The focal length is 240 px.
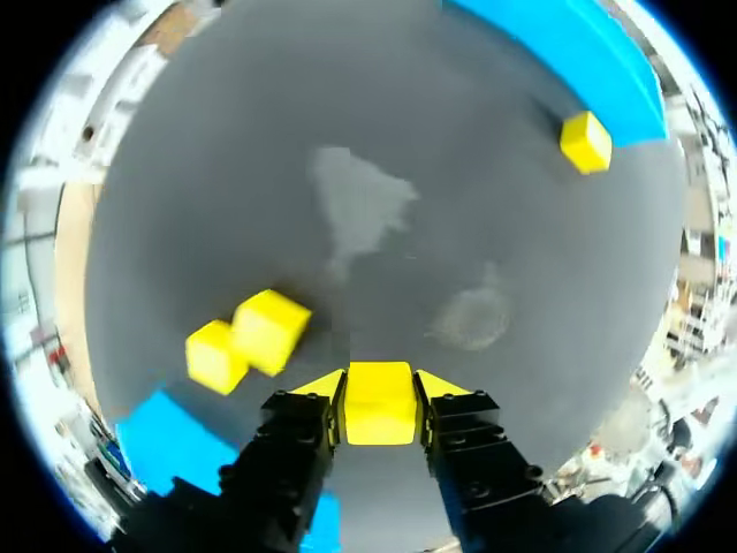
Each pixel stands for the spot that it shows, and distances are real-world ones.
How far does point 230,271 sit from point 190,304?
0.045 meters

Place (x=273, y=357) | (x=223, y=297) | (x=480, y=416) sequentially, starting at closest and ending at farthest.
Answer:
(x=480, y=416) → (x=273, y=357) → (x=223, y=297)

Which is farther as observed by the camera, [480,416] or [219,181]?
[219,181]

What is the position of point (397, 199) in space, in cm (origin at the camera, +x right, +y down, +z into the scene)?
(1.0, -4.4, 12.7)

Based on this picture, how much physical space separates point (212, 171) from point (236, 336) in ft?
0.339

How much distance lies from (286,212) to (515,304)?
15.2 centimetres

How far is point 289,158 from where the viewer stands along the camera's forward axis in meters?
0.118

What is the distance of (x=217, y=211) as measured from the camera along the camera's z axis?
0.120 m

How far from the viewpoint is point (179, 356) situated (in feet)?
0.436

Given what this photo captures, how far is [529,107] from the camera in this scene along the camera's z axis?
117 millimetres

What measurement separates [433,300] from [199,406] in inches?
8.06

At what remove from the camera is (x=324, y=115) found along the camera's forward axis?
0.114 metres

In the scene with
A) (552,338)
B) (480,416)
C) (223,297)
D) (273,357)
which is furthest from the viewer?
(552,338)

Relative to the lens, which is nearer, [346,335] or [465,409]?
[465,409]

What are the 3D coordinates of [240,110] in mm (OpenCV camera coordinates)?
(-90, -110, 107)

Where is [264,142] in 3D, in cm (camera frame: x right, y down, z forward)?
(-6.8, -8.2, 11.4)

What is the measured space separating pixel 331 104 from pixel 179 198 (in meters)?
0.117

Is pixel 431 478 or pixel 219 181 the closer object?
pixel 219 181

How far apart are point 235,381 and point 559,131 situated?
287 millimetres

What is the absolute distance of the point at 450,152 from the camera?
123 millimetres

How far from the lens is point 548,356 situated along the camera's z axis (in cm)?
15.3

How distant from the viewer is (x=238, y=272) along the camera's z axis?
127 millimetres

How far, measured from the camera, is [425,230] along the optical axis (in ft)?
0.429
